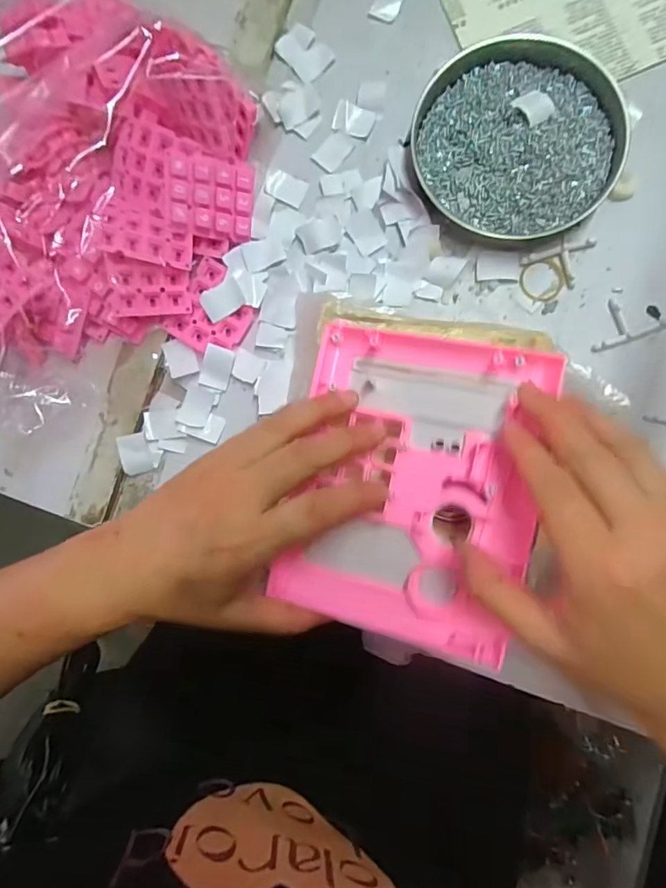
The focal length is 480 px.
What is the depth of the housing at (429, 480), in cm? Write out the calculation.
Edges: (469, 339), (404, 643)
True span ≈ 17.4 cm
Apparent span = √((469 - 404)² + (643 - 339)²) = 311 px
Depth = focal length × true span / apparent span = 480 × 17.4 / 311 = 26.9 cm
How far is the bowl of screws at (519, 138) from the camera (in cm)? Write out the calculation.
Edges: (409, 138), (630, 138)
True span ≈ 15.1 cm
Apparent span = 630 - 409 = 221 px
Depth = focal length × true span / apparent span = 480 × 15.1 / 221 = 32.8 cm
